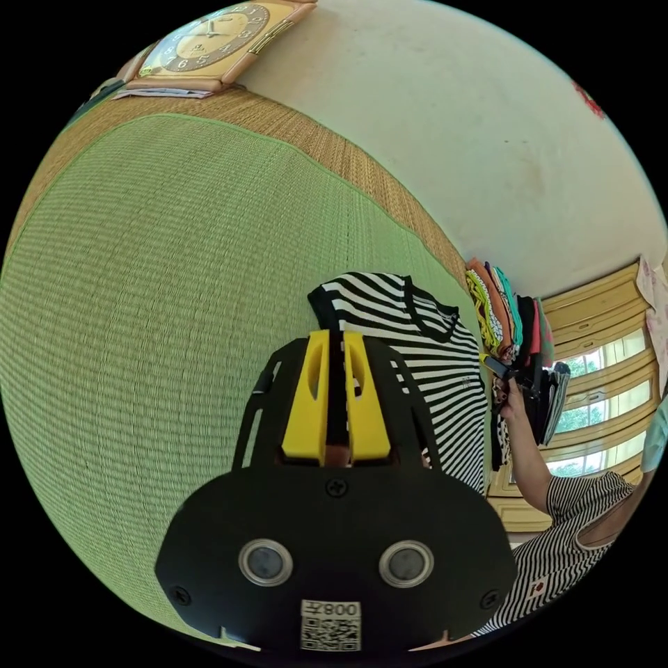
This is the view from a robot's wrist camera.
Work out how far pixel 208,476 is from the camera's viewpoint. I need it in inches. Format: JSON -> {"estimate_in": 3.6}
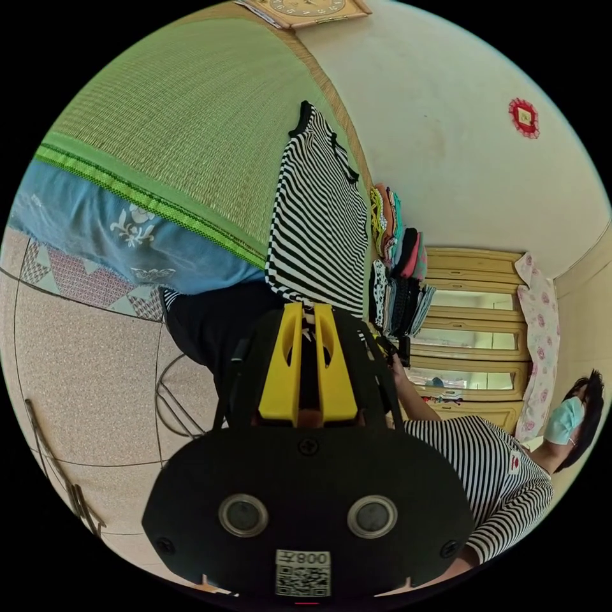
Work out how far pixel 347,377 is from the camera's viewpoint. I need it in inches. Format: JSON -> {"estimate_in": 3.0}
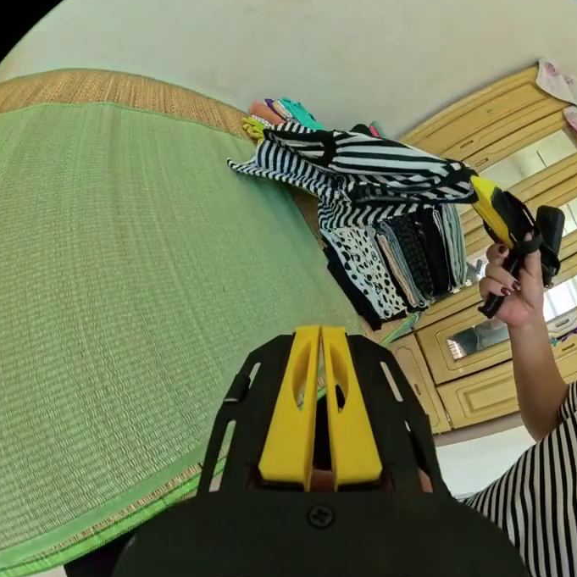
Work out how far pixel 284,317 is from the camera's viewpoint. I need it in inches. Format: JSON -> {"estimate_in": 14.4}
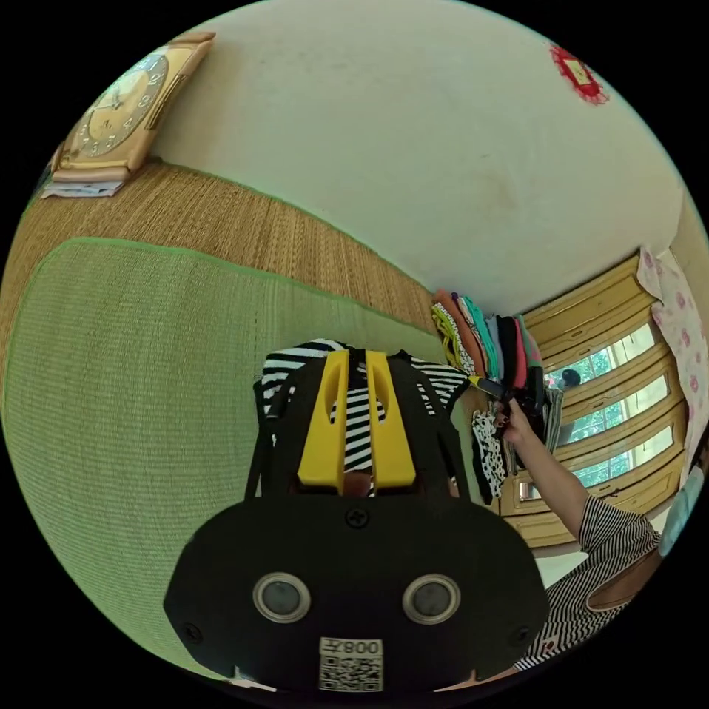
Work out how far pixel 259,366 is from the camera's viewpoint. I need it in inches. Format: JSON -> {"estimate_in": 9.8}
